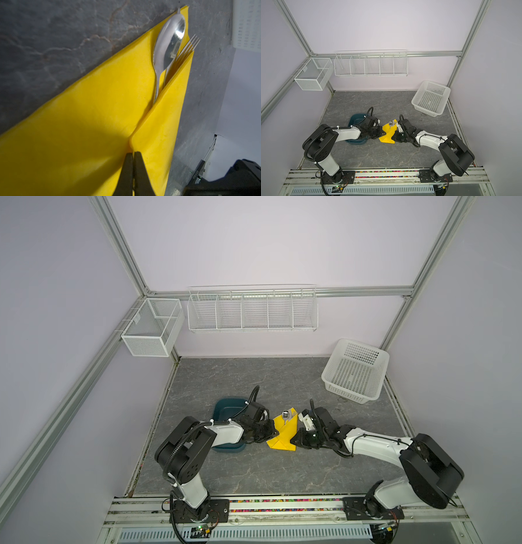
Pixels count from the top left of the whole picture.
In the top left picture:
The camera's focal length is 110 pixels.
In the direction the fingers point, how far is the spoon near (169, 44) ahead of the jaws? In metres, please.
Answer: 0.038 m
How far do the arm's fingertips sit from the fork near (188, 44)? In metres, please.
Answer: 0.141 m
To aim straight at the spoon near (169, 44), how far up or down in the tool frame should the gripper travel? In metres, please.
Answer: up: 0.083 m
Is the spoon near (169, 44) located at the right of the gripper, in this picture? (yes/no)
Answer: yes
